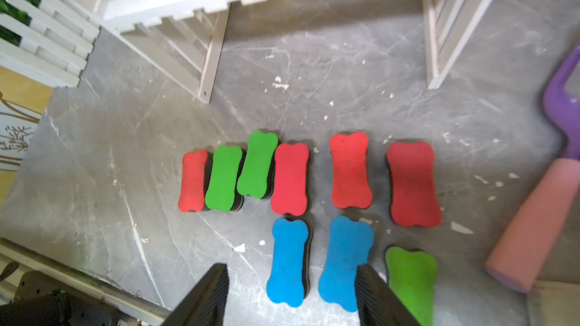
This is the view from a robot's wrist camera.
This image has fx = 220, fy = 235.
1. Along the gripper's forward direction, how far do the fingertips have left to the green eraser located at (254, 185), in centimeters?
13.4 centimeters.
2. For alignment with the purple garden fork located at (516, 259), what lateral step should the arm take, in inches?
6.6 inches right.
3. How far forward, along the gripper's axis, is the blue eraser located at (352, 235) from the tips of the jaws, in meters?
0.082 meters.
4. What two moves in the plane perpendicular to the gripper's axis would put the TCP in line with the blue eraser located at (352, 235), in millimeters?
58 millimeters right, 62 millimeters down.
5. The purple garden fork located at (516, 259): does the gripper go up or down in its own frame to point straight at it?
Down.
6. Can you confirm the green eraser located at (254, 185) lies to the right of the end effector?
No.
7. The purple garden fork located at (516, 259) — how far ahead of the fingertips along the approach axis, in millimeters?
48 millimeters.
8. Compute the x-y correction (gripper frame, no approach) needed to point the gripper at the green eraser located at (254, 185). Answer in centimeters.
3.7 centimeters left, 4.7 centimeters down.
